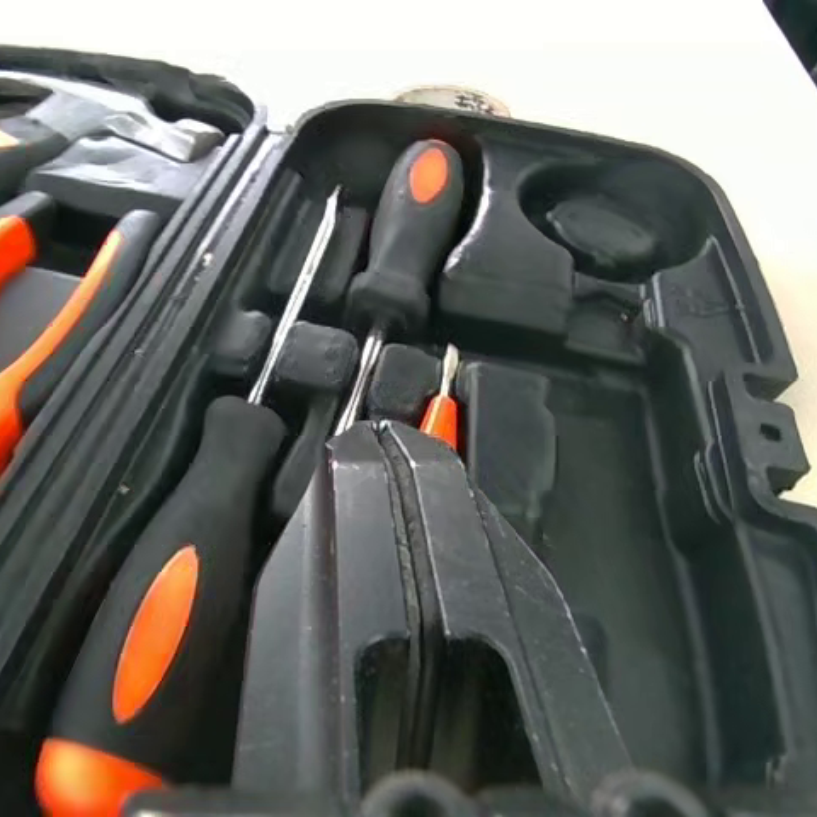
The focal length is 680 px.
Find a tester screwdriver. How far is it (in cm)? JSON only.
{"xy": [417, 213], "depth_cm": 19.6}
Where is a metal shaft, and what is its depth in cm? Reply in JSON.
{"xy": [300, 290], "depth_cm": 18.2}
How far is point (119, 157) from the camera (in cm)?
21.5
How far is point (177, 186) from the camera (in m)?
0.205
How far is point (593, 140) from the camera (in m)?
0.226
